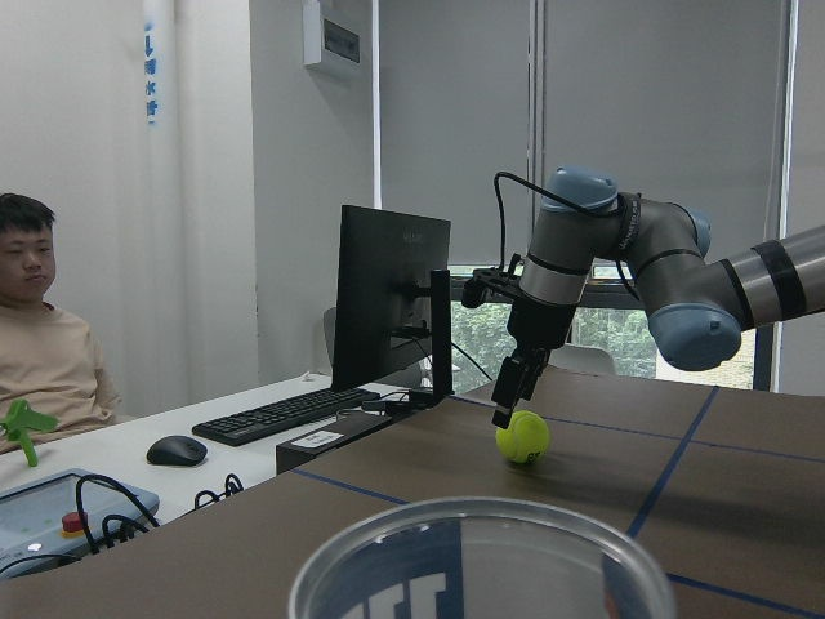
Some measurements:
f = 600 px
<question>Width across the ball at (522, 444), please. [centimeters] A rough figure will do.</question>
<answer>Roughly 7 cm.</answer>
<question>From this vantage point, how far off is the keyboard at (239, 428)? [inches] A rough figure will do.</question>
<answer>Roughly 47 in.</answer>
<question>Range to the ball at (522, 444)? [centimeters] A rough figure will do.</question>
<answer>Roughly 76 cm.</answer>
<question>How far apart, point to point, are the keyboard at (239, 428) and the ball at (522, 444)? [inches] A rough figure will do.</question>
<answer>Roughly 26 in.</answer>
